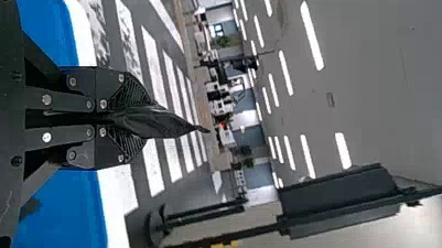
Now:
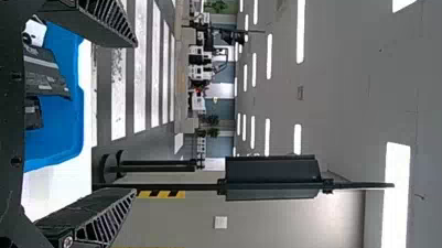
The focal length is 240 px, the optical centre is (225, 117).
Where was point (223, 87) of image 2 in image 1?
[246, 115]
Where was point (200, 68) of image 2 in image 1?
[220, 103]
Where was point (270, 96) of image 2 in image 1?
[298, 111]
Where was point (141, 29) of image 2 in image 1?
[157, 79]
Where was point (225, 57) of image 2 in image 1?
[241, 86]
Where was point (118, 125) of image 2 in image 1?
[155, 178]
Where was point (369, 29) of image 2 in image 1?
[391, 12]
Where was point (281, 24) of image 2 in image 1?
[289, 38]
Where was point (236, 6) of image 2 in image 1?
[239, 36]
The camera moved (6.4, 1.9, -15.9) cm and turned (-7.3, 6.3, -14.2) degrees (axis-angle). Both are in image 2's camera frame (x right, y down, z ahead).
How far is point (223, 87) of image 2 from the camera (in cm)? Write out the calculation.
Match in image 1: (246, 115)
Lens distortion: small
Corrected for the turn = (246, 115) rotated by (7.3, -6.3, 14.2) degrees = (223, 87)
Parallax in x = 223 - 223 = 0 px, too small to triangulate
Depth by eye ≈ 1177.7 cm
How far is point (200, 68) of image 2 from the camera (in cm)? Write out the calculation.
Match in image 1: (220, 103)
Lens distortion: small
Corrected for the turn = (220, 103) rotated by (7.3, -6.3, 14.2) degrees = (201, 68)
Parallax in x = 201 - 200 = 1 px, too small to triangulate
Depth by eye ≈ 866.4 cm
